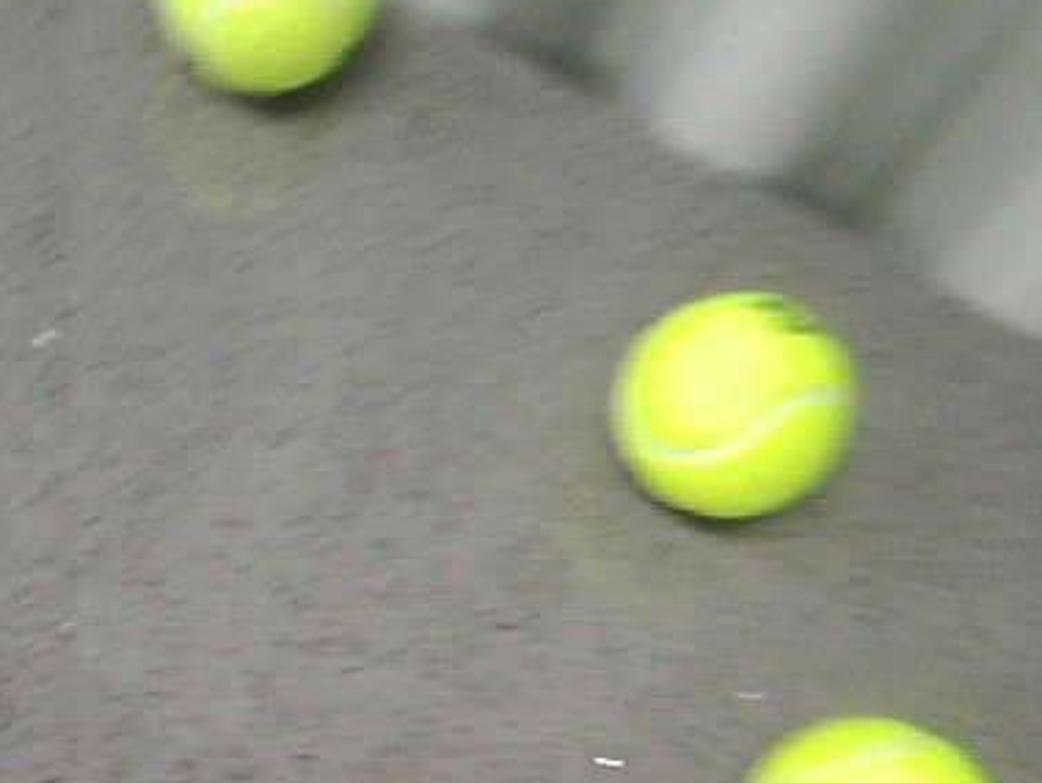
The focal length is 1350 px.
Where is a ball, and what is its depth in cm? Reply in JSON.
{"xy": [737, 384], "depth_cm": 38.9}
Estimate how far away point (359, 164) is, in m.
0.48
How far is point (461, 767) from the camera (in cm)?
38.7
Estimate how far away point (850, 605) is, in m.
0.44
